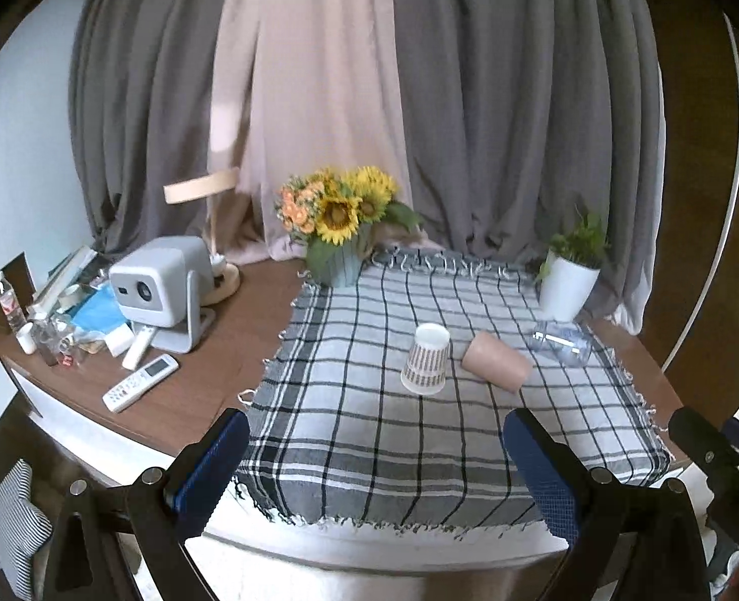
In terms of depth, which comes first from the camera: point (x=633, y=230) or point (x=272, y=442)?
Answer:
point (x=272, y=442)
What's the distance from my viewpoint to the striped paper cup, in centimeters? If something is missing from the image, reply None.
Answer:
around 42.7 centimeters
Farther one, point (x=213, y=183) or point (x=235, y=207)?
Answer:
point (x=235, y=207)
Where in the image can you see the whole counter? If something is missing from the image, reply None.
Answer:
(x=218, y=353)
Point to the pink cup, then give the depth in centimeters. If something is missing from the image, reply None.
Answer:
(x=495, y=365), 44.7 centimeters
